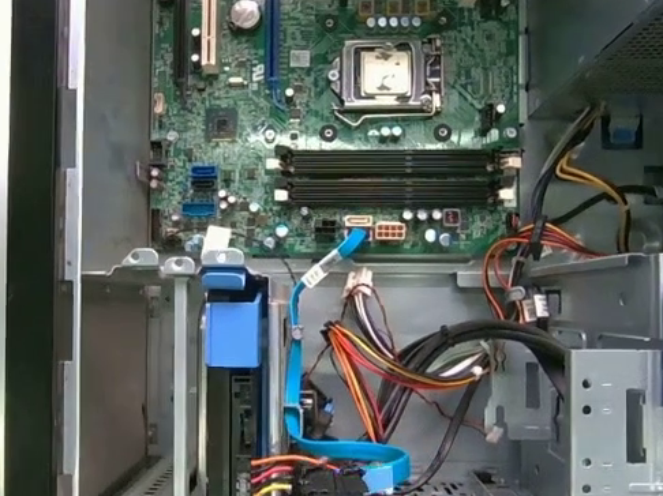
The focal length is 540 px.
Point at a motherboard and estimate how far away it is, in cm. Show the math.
Position in the image: (336, 93)
Edges: (152, 107), (519, 107)
Apparent size = 519 - 152 = 367 px
Actual size ≈ 24.7 cm
Distance = focal length · actual size / apparent size = 540 · 24.7 / 367 = 36.3 cm
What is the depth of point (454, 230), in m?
0.357
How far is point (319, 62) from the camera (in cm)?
36.6
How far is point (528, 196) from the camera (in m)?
0.361
